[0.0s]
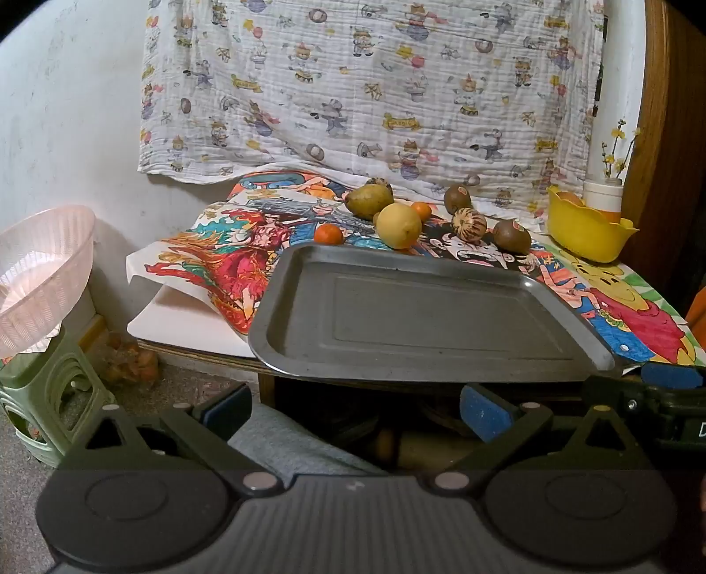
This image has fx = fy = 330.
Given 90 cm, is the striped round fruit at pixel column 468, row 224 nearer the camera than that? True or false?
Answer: true
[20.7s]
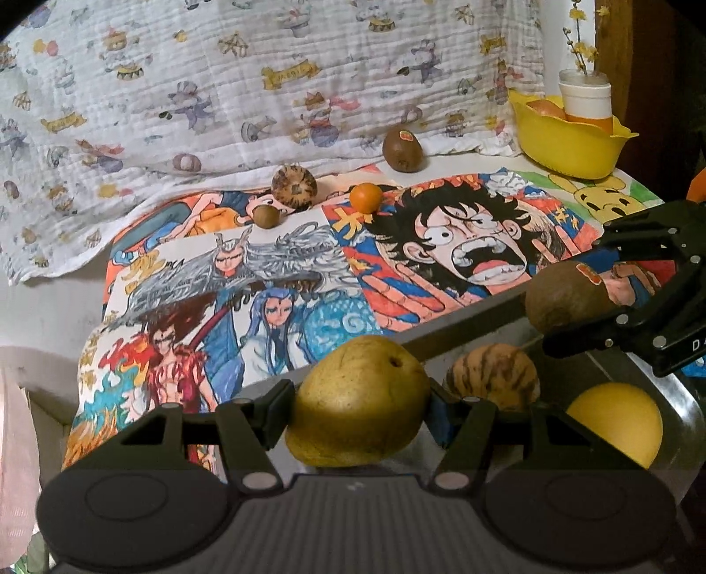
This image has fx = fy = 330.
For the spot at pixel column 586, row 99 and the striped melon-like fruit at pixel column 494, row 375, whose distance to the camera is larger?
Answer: spot at pixel column 586, row 99
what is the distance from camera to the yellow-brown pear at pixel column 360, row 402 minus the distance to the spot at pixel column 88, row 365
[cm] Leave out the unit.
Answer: -8
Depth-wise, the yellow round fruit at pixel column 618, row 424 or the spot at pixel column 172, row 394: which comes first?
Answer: yellow round fruit at pixel column 618, row 424
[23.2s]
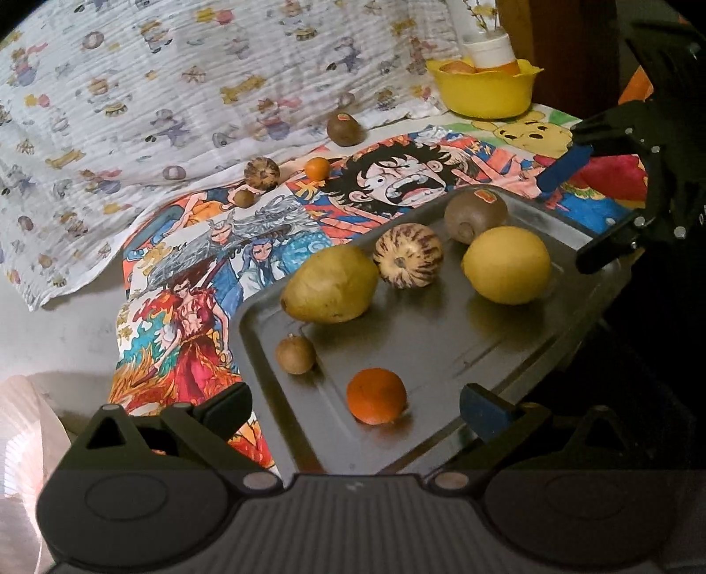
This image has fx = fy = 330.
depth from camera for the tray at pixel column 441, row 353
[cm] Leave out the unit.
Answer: 21
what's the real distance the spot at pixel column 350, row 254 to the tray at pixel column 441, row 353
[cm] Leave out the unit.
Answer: 9
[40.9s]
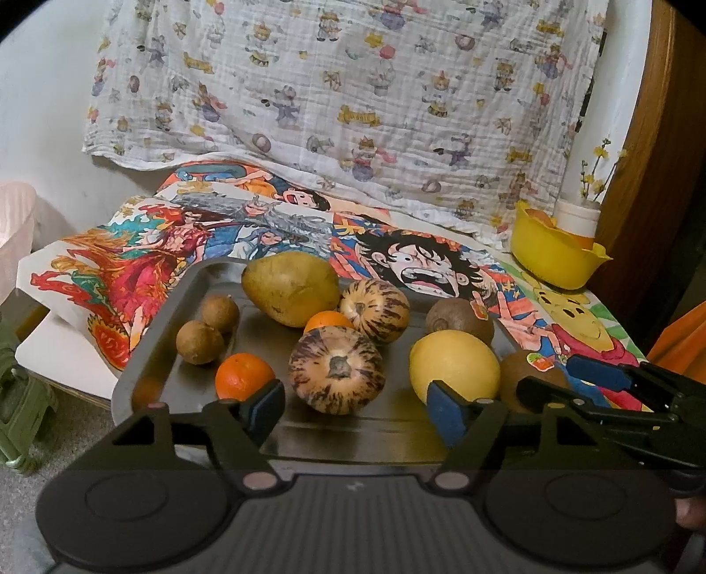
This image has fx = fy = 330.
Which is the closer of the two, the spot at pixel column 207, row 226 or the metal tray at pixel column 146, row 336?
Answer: metal tray at pixel column 146, row 336
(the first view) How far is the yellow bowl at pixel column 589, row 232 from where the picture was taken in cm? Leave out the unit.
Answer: 47
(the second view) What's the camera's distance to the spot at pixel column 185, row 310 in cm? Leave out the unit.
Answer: 25
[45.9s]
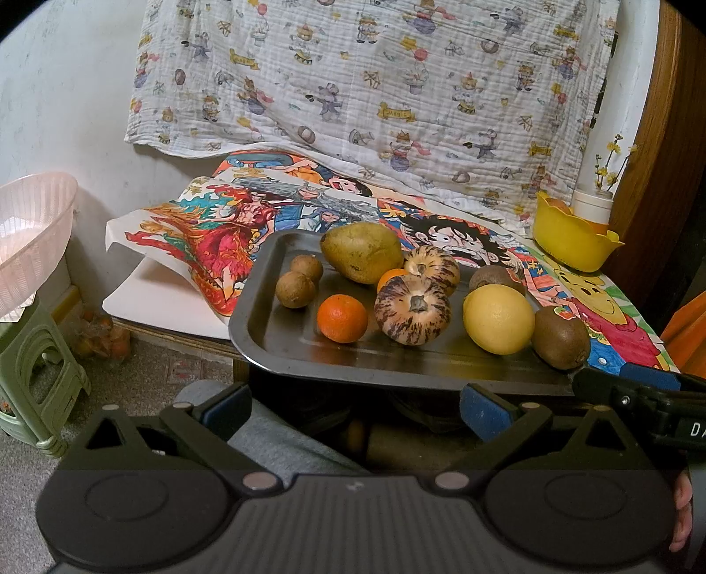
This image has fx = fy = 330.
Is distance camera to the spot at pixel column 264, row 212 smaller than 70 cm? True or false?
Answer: true
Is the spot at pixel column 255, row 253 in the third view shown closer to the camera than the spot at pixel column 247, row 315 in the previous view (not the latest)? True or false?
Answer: false
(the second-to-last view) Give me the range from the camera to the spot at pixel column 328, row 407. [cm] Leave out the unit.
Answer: 16
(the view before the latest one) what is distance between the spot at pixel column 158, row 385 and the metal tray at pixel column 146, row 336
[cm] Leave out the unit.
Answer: 3
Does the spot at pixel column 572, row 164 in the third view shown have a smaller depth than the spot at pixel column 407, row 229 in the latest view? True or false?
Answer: true
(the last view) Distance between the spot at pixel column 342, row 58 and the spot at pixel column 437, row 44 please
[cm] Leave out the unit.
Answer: 18
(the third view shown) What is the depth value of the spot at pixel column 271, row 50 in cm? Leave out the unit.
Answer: 37
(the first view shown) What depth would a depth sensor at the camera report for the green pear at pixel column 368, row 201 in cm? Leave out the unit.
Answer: 45
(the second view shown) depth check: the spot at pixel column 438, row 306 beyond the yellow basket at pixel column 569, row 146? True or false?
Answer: false
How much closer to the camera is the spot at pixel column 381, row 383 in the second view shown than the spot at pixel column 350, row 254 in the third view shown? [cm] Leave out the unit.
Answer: 11
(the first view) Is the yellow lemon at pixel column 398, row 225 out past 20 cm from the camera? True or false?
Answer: true
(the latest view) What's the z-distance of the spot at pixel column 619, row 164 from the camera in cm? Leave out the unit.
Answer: 48
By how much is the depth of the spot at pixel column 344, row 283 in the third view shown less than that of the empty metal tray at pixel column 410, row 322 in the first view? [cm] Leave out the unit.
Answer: 4
